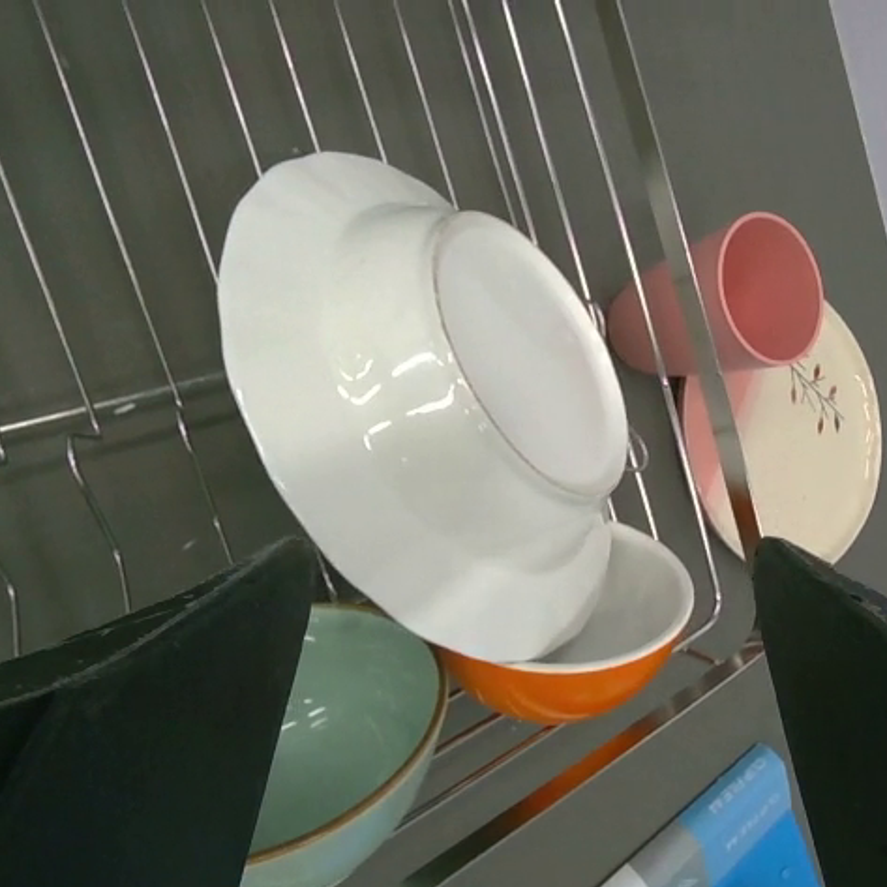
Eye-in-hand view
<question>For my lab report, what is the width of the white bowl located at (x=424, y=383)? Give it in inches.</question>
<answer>7.8 inches.</answer>
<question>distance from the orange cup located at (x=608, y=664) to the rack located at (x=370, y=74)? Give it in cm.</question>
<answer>30.8 centimetres.</answer>
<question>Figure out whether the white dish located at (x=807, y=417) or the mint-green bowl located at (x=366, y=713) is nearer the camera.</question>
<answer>The mint-green bowl.</answer>
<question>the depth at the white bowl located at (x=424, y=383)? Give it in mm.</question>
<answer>227 millimetres.</answer>
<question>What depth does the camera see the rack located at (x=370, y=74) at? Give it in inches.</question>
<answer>14.5 inches.</answer>
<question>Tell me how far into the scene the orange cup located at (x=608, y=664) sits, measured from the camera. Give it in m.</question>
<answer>0.260 metres.</answer>
